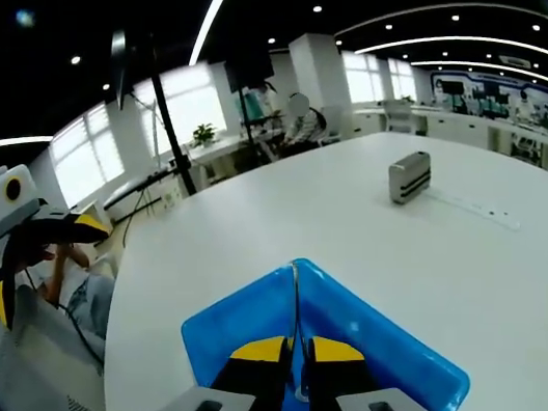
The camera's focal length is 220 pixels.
camera depth of point (146, 83): 3.2 m
point (120, 331) range from camera: 0.2 m
camera-nearest of point (181, 371) and point (428, 351): Point (428, 351)
depth order point (245, 134) vs point (293, 56) - farther: Point (293, 56)
